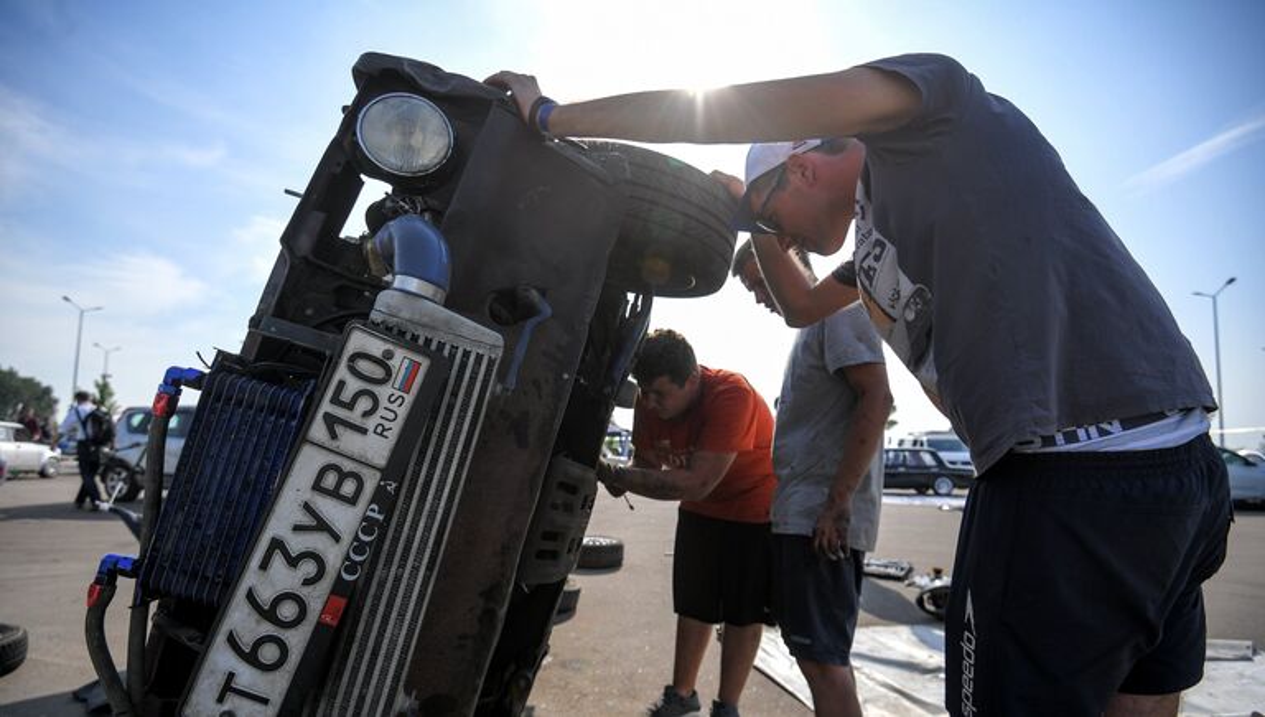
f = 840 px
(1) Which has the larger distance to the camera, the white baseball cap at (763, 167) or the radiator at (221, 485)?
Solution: The white baseball cap, it's more distant.
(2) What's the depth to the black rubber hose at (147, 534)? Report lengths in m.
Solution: 1.189 m, roughly.
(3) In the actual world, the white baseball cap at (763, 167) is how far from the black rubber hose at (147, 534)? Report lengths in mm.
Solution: Roughly 1071 mm.
